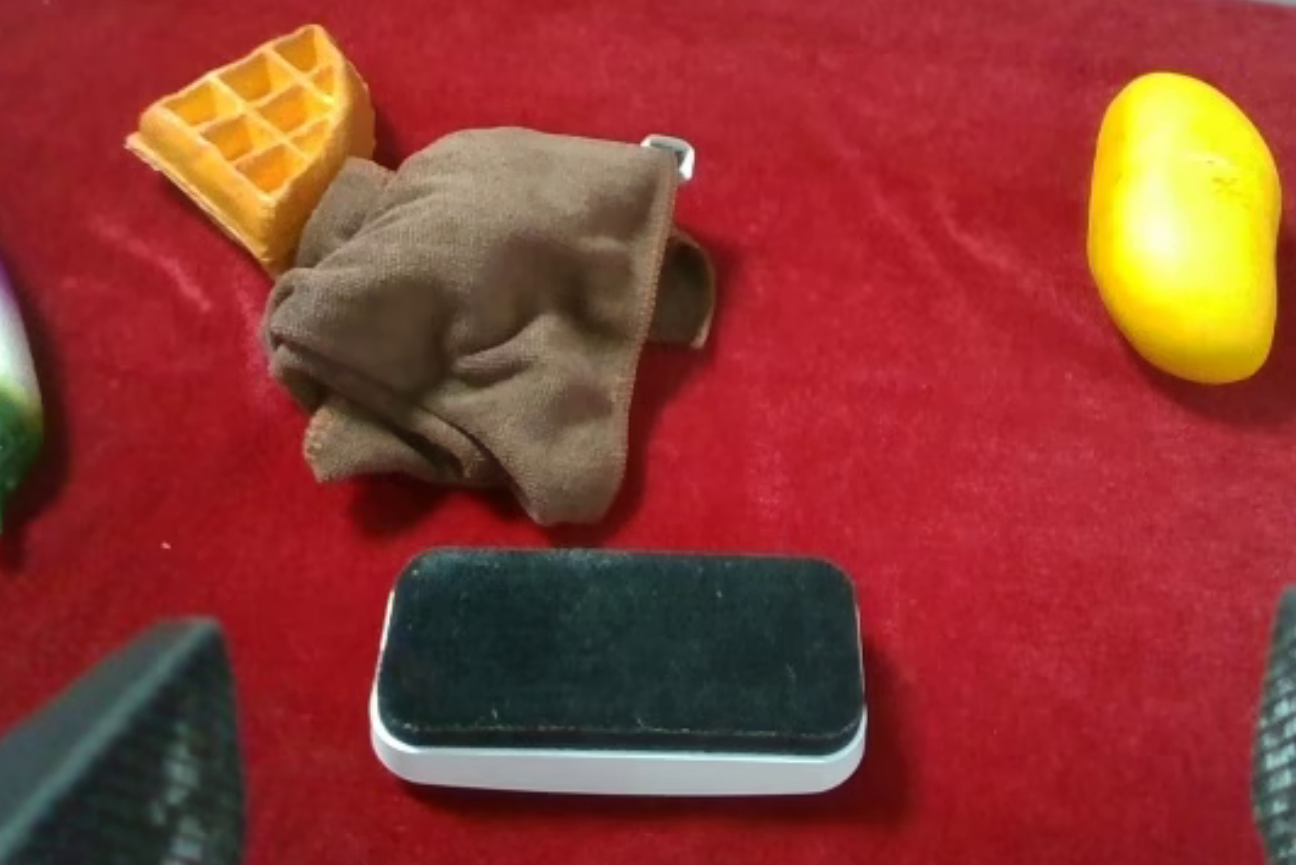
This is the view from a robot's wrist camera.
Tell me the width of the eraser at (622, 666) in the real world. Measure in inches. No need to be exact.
Probably around 2 inches.
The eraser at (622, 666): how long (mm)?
It comes to about 114 millimeters.
